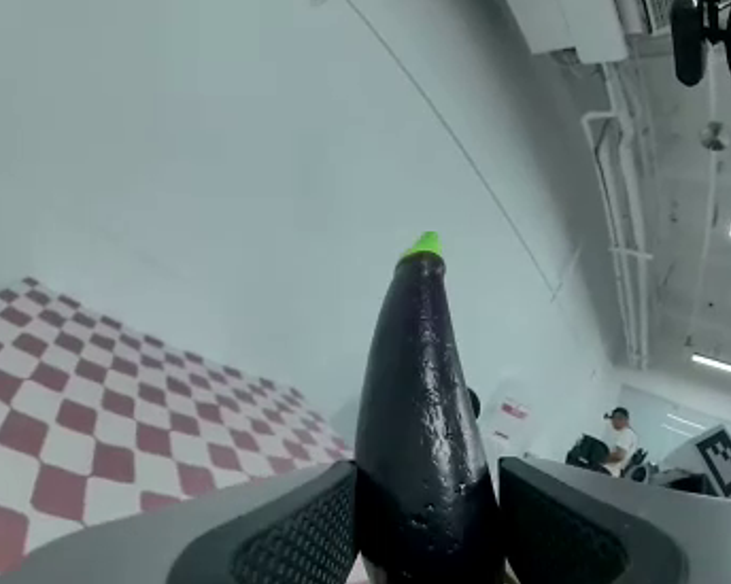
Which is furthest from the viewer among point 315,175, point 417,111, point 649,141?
point 649,141

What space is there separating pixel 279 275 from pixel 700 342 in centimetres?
567.3

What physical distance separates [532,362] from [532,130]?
1.829m

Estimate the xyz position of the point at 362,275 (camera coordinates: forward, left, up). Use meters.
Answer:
(1.352, 0.015, 0.072)

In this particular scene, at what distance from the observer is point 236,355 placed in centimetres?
112.2

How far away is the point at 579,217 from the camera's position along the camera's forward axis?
2441mm

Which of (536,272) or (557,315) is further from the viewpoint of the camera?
(557,315)

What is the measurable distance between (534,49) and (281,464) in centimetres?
212.3

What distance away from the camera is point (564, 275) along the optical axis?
2.410 m

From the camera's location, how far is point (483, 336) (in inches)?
75.63

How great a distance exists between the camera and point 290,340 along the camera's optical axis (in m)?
1.231

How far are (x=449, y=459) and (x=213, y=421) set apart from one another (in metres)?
0.755

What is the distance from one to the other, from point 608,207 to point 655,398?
3.942 m

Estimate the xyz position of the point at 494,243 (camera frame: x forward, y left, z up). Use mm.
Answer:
(1797, -761, 300)

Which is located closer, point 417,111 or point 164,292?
point 164,292

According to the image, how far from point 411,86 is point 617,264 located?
244.8 centimetres

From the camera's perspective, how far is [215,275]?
3.389ft

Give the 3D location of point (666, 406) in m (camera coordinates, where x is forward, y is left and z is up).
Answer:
(3.417, -4.538, -1.789)

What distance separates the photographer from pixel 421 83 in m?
1.290

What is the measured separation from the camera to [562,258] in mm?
2357

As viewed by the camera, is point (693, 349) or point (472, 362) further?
point (693, 349)

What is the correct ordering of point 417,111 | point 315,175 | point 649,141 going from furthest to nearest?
1. point 649,141
2. point 417,111
3. point 315,175

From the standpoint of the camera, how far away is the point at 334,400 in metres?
1.403
